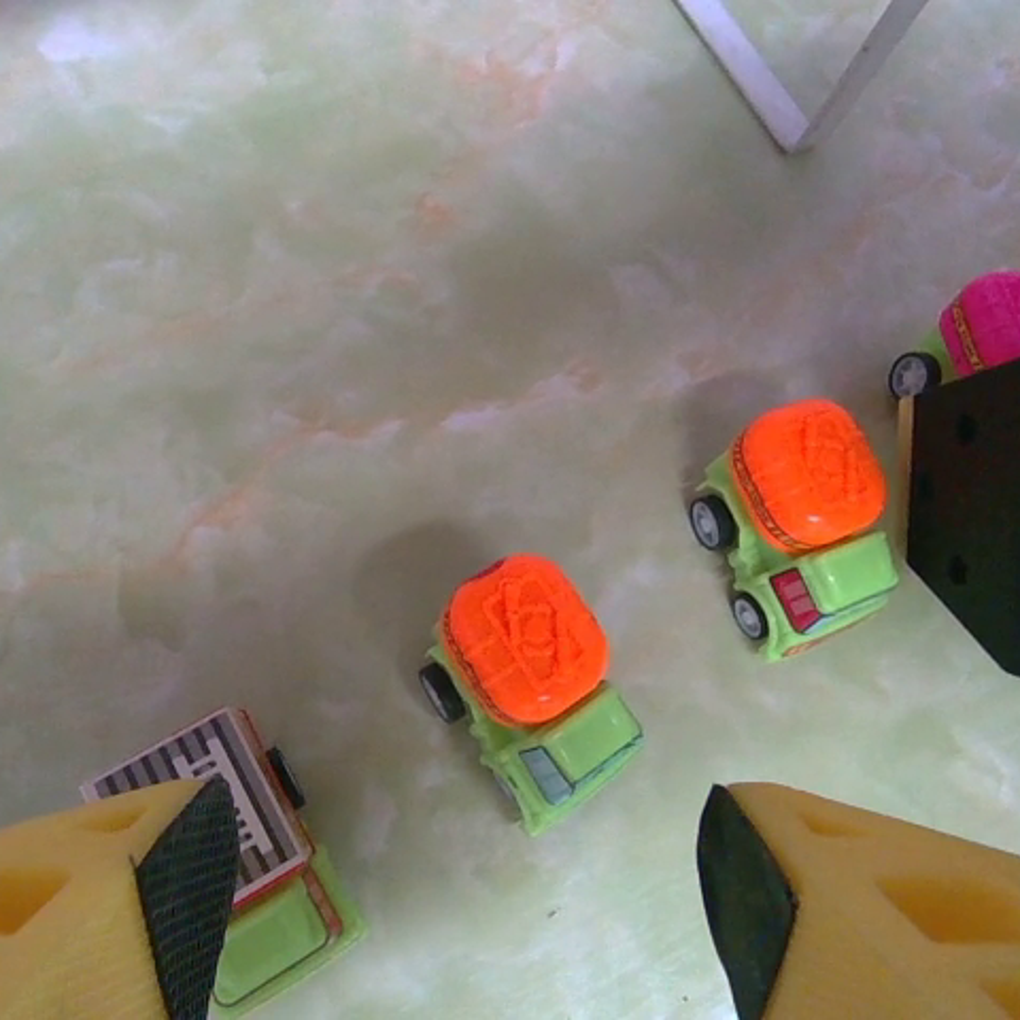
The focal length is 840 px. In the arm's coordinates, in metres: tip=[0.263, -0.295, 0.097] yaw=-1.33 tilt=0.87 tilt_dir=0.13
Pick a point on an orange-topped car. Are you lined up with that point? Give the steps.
Orange-topped car: at (515, 664)
Spot straight below the gripper: (419, 791)
Offset right in the image ≈ 0.014 m
Offset up in the image ≈ 0.020 m
Image right, in the arm's axes = (cos(yaw), sin(yaw)) = (cos(-1.33), sin(-1.33)) = (0.238, -0.971)
Image up, in the arm's axes = (-sin(yaw), cos(yaw)) = (0.971, 0.238)
Move = offset right * image right + offset up * image up = 0.014 * (0.238, -0.971) + 0.020 * (0.971, 0.238) = (0.023, -0.009) m
New position = tip + move = (0.263, -0.295) + (0.023, -0.009) = (0.286, -0.304) m
Distance to move = sqrt(0.023^2 + (-0.009)^2) = 0.025 m
Lined up (within 0.02 m)? 0.025 >= 0.02, so no
